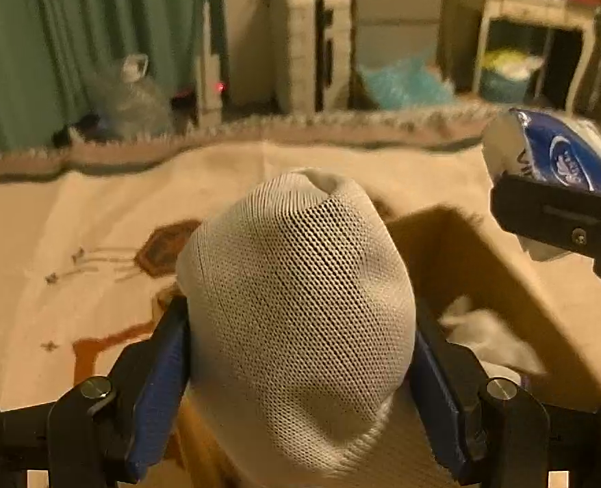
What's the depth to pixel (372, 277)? 9.6 cm
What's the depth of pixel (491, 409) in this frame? 7.1 cm
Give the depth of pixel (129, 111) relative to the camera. 143.8 cm
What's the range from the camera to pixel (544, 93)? 208.4 cm
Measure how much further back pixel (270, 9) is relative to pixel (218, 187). 119.9 cm
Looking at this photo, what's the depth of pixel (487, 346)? 24.6 cm
